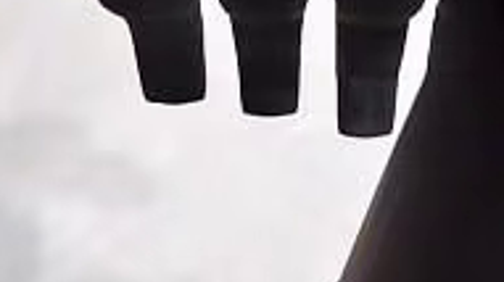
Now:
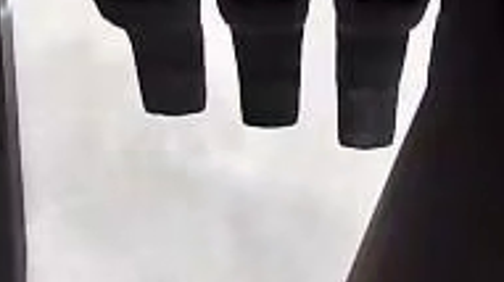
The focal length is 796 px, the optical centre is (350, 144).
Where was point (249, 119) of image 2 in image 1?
on the gripper
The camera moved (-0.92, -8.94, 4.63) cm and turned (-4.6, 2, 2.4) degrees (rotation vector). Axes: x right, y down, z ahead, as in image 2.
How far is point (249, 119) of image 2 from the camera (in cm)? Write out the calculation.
Same point in image 1: it moves with the camera, so can't triangulate
Depth ≈ 6.2 cm
